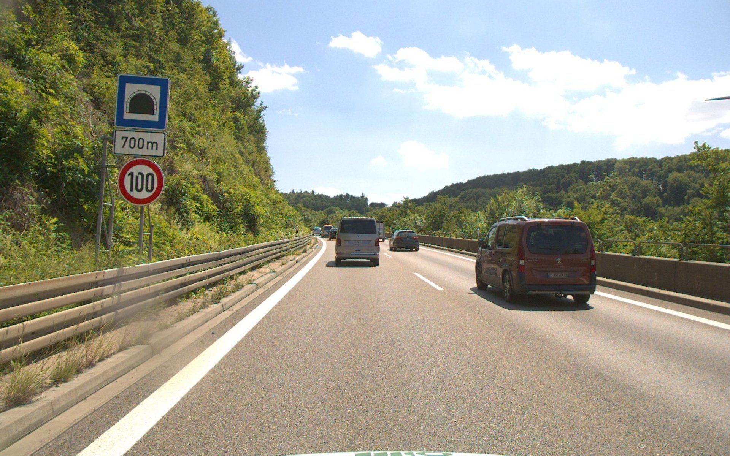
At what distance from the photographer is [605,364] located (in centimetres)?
715

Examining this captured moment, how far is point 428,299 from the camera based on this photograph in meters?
13.6

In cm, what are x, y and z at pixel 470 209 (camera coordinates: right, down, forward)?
(1167, -169, 7230)

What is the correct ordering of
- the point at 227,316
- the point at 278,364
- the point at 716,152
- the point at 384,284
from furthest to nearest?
the point at 716,152 > the point at 384,284 > the point at 227,316 > the point at 278,364

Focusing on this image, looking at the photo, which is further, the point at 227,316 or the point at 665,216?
the point at 665,216

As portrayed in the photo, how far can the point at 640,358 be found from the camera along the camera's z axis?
7.52 meters

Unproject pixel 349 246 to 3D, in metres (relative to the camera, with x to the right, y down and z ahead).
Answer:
(-0.87, 0.86, 24.65)

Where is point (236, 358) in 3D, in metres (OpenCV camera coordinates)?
(-1.57, 1.50, 7.18)

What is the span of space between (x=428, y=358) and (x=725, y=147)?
72.6ft

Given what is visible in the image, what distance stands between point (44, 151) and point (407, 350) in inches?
368

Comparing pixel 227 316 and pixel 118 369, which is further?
pixel 227 316

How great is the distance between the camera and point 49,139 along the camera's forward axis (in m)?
13.1

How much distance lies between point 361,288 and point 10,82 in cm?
895

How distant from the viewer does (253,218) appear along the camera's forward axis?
32.0 m

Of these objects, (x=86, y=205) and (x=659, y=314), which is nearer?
(x=659, y=314)

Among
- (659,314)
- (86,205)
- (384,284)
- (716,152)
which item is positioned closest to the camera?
(659,314)

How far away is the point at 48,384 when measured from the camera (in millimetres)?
4971

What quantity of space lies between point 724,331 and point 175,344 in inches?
325

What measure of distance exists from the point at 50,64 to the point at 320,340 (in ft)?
43.8

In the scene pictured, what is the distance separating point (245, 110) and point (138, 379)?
66250mm

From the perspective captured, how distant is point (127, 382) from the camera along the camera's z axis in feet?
20.0

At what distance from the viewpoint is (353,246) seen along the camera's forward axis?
80.8 feet

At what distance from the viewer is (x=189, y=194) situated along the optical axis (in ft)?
77.2
